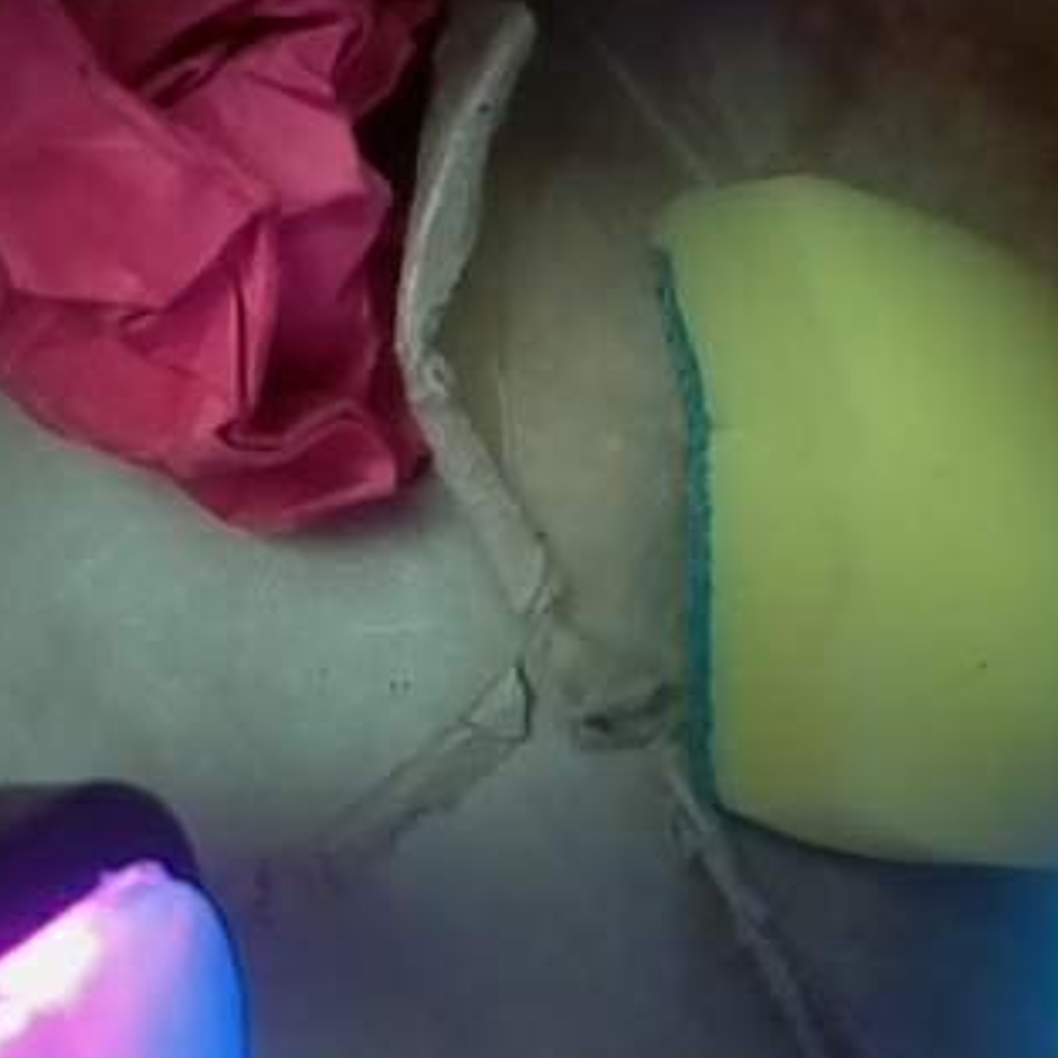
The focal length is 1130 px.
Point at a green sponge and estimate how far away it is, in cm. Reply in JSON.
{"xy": [913, 425], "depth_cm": 9.5}
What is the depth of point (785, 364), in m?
0.100
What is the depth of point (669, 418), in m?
0.116
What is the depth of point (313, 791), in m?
0.108
